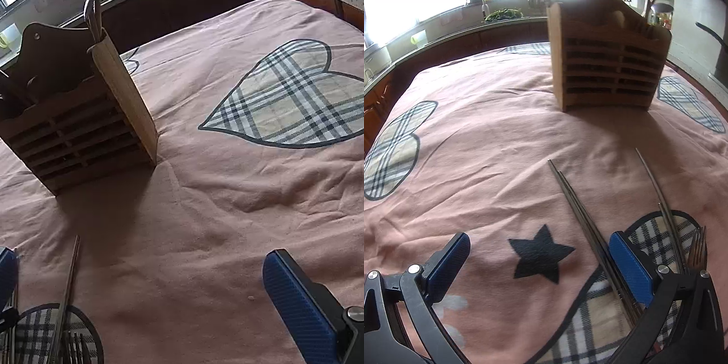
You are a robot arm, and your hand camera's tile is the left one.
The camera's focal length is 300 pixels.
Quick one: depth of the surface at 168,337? about 186mm
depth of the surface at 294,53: about 345mm
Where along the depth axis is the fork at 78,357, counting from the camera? about 194mm
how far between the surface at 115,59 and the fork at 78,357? about 274mm
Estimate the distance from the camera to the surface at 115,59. about 283mm
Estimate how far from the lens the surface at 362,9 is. about 328mm
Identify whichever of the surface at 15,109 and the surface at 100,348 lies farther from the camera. the surface at 15,109
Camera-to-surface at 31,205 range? about 355mm
